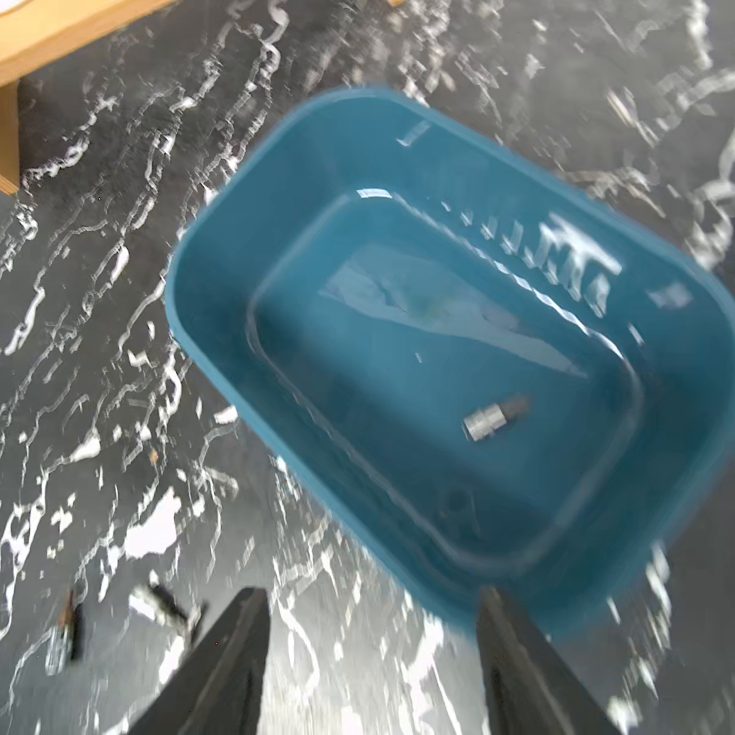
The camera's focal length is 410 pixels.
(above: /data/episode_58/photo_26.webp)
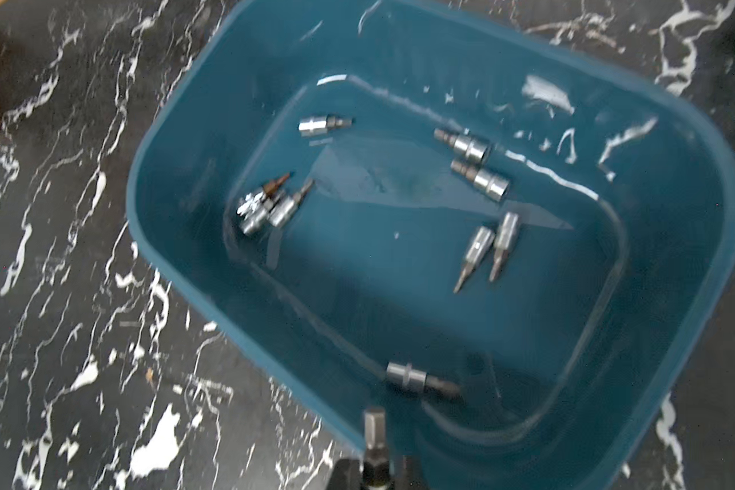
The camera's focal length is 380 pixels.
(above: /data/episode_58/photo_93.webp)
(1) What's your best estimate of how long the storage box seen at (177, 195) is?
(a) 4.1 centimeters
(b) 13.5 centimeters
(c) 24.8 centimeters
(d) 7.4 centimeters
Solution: (c)
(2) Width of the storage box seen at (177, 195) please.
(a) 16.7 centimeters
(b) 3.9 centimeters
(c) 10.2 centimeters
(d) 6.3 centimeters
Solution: (a)
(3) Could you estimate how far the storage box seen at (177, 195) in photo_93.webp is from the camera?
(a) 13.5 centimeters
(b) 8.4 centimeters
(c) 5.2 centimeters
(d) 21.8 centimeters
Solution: (d)
